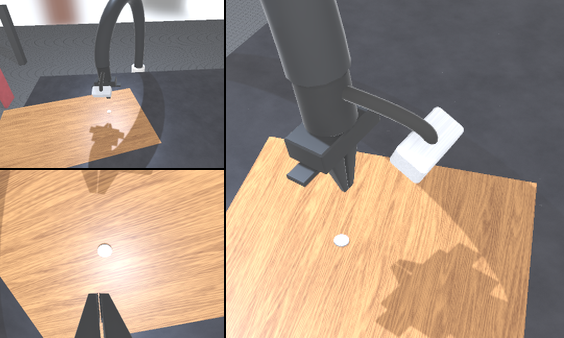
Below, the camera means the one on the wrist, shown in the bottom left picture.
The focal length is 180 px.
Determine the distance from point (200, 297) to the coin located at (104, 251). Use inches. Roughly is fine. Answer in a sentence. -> It's about 6 inches.
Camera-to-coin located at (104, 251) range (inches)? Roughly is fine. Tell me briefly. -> 9 inches from the camera.
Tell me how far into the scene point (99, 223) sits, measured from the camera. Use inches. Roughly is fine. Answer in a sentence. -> I'd estimate 8 inches.
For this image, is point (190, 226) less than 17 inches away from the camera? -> yep
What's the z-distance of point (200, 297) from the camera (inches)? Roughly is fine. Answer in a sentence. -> The camera is 10 inches from point (200, 297).
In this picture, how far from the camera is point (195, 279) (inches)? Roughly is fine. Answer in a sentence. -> Its depth is about 10 inches.
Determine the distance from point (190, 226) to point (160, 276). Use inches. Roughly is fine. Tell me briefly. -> Straight line: 3 inches.
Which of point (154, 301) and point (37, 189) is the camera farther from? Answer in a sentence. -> The farther one is point (154, 301).
